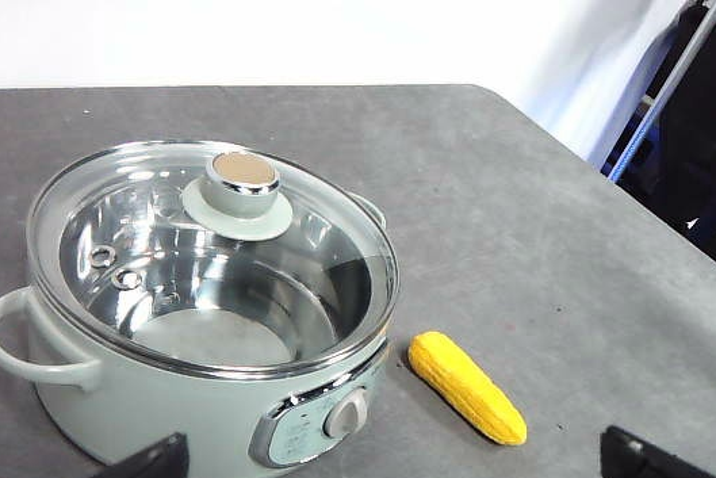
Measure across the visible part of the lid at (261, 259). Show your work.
Real size ≈ 23.7 cm
Edges: (31, 259), (394, 259)
Size in the image = 394 - 31 = 363 px
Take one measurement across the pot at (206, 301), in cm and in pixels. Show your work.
Real size ≈ 21.8 cm
Edges: (29, 262), (381, 366)
Size in the image = √((381 - 29)² + (366 - 262)²) = 367 px
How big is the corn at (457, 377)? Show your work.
Real size ≈ 13.3 cm
Edges: (415, 339), (524, 439)
Size in the image = √((524 - 415)² + (439 - 339)²) = 148 px
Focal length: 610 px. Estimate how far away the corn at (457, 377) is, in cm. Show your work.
Distance = focal length · real size / size in the image = 610 · 13.3 / 148 = 54.8 cm
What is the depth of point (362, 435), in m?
0.514
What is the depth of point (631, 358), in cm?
70.7
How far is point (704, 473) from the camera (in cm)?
10.7
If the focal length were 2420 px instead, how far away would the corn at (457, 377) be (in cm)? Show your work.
Distance = focal length · real size / size in the image = 2420 · 13.3 / 148 = 217.5 cm
